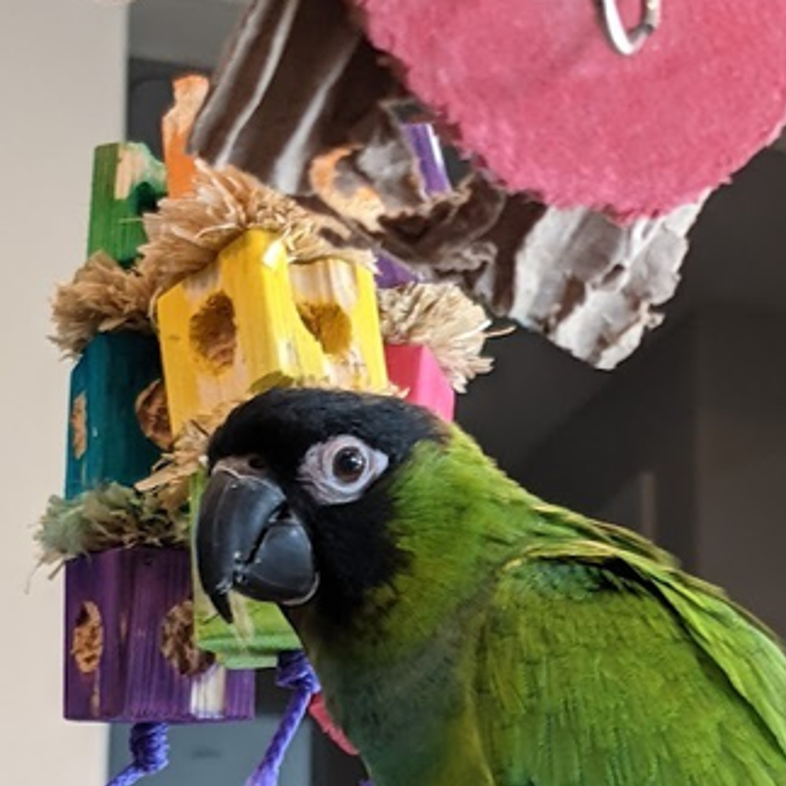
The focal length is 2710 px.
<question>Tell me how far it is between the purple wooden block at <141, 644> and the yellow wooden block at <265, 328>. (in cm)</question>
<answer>7.2 centimetres</answer>
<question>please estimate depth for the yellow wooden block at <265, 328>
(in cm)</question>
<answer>52.2 centimetres</answer>
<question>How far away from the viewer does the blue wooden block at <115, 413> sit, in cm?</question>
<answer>56.1 centimetres</answer>
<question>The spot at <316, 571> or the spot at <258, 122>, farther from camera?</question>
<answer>The spot at <316, 571></answer>
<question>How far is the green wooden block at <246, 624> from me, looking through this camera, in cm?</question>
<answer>52.9 centimetres</answer>
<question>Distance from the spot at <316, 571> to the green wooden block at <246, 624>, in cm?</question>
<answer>2.4 centimetres</answer>
